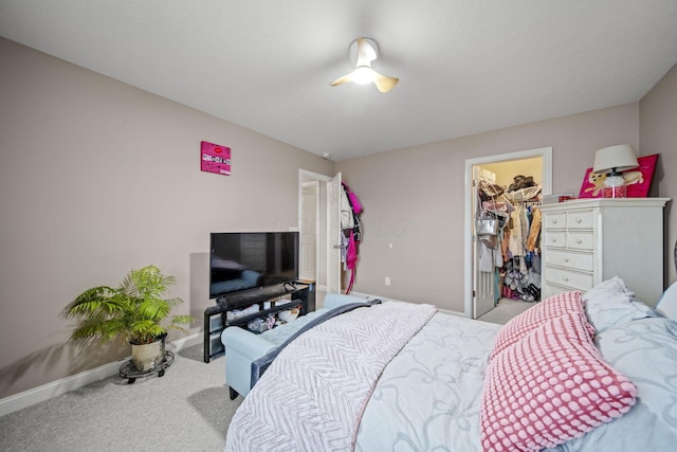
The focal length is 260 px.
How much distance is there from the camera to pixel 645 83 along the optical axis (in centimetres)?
208

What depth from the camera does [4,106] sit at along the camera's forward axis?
1.66 m

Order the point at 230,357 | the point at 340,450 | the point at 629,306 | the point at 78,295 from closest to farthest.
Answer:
the point at 340,450
the point at 629,306
the point at 230,357
the point at 78,295

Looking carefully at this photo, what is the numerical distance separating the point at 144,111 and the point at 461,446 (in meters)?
3.08

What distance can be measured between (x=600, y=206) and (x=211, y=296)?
3289mm

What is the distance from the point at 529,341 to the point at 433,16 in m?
1.71

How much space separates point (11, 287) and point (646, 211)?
4.48 m

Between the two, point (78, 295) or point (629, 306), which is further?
point (78, 295)

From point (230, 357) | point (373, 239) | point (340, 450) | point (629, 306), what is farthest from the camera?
point (373, 239)

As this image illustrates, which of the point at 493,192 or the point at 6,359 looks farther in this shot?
the point at 493,192

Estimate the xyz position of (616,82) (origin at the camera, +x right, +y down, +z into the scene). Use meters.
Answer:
(2.24, -1.16, 2.08)

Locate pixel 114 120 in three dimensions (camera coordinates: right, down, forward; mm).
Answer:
(-1843, -871, 2115)

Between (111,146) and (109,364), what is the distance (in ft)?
5.79

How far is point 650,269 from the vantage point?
186cm

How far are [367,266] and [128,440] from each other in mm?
3261

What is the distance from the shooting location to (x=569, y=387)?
2.25 feet

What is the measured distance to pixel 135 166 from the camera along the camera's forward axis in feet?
7.31

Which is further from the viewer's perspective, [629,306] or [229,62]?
[229,62]

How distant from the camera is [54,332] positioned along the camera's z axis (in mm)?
1846

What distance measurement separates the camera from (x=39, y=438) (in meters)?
1.46

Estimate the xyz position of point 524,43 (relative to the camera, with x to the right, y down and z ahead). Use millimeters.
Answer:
(1204, -1180, 1666)

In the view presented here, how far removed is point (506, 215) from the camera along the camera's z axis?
3.78m

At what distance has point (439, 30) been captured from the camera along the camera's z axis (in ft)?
5.13
